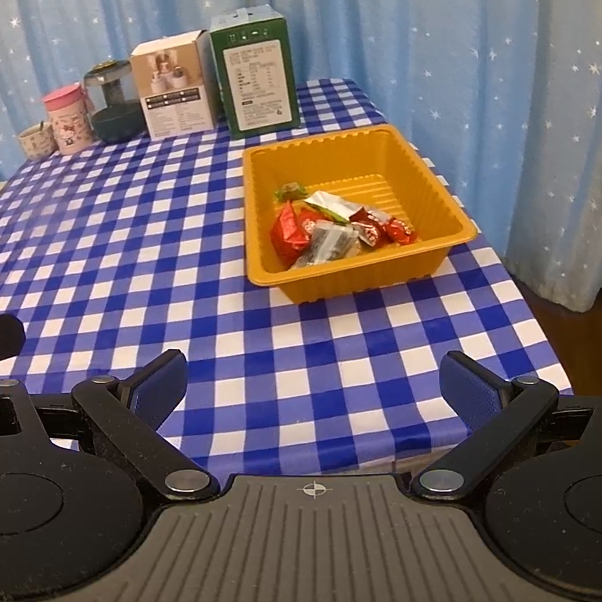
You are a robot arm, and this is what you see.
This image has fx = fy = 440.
(1) How far is it from the yellow tray at (x=367, y=165) over to the red packet at (x=290, y=239)? Use inches. No need to be exact.
Solution: Taking depth into account, the yellow tray at (x=367, y=165) and the red packet at (x=290, y=239) are 8 inches apart.
(2) Measure the width of the yellow tray from the image. Use inches. No need to be exact.
Solution: The estimated width of the yellow tray is 9 inches.
